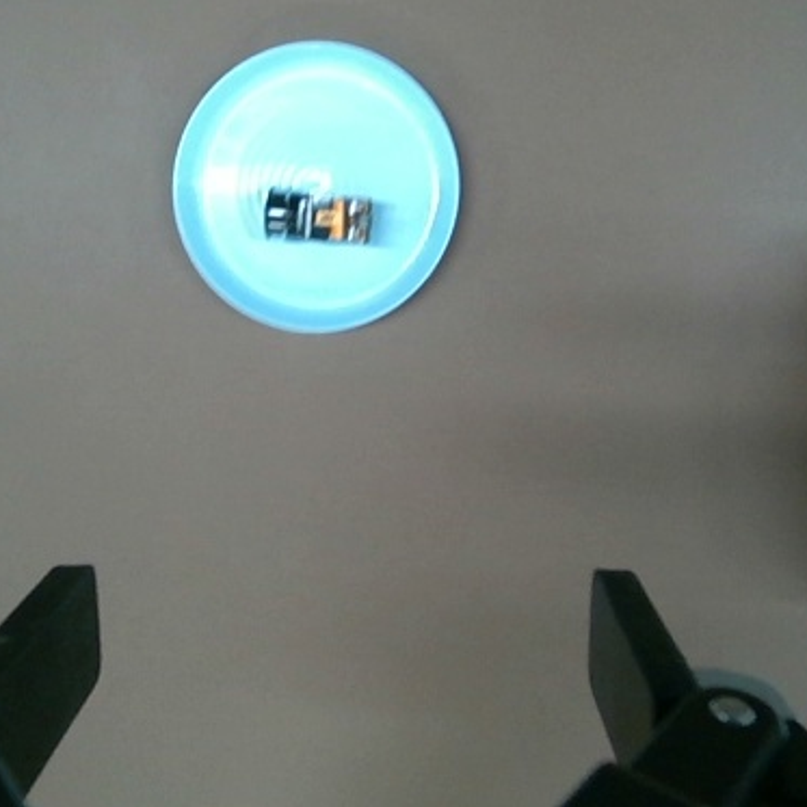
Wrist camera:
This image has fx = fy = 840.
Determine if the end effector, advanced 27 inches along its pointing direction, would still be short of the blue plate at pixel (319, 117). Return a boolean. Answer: false
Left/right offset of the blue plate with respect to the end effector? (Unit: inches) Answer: 1.6 inches to the left
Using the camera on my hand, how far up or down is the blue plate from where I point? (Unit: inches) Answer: 5.8 inches up
